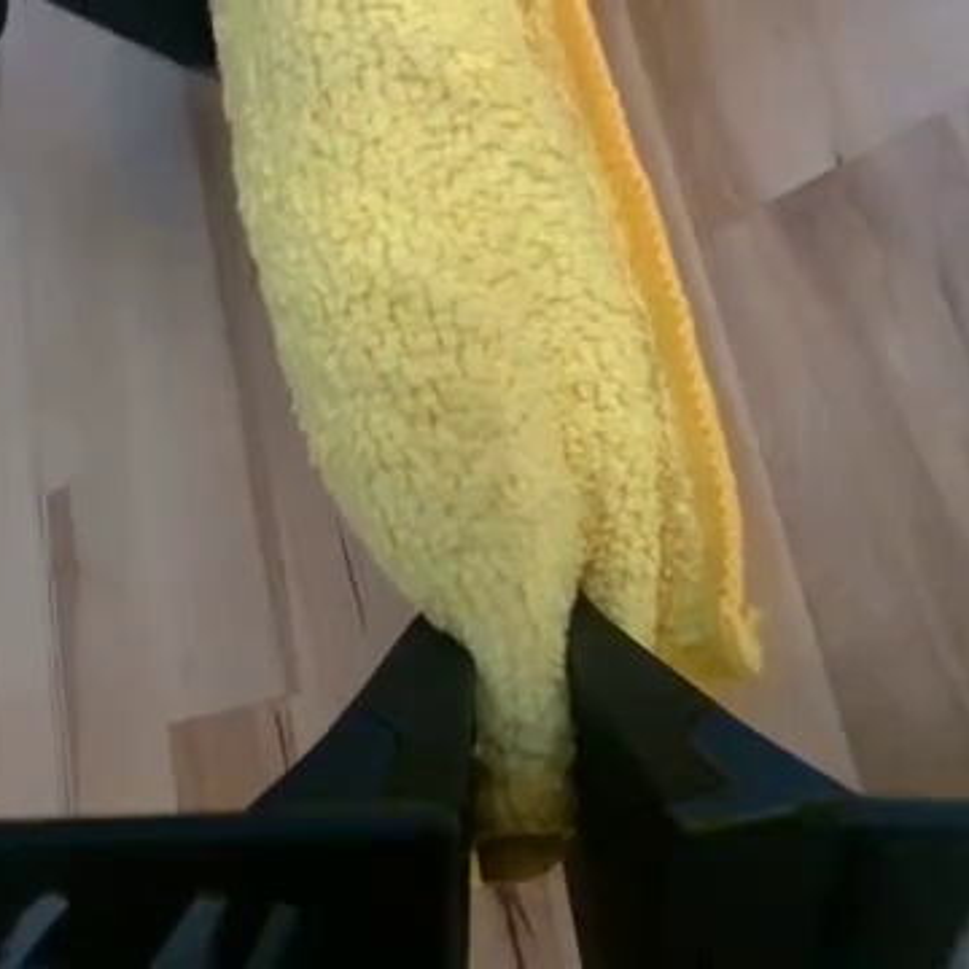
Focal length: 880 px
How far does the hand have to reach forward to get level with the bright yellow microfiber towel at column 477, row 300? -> 0.7 cm more.
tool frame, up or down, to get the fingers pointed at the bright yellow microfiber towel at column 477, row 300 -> Shift up.
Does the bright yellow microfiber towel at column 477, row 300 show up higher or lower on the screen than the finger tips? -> In the picture, the bright yellow microfiber towel at column 477, row 300 appears higher than the finger tips.
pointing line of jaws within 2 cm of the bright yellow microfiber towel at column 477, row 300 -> no
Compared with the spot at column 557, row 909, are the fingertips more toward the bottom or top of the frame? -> The fingertips are nearer the top of the frame than the spot at column 557, row 909.
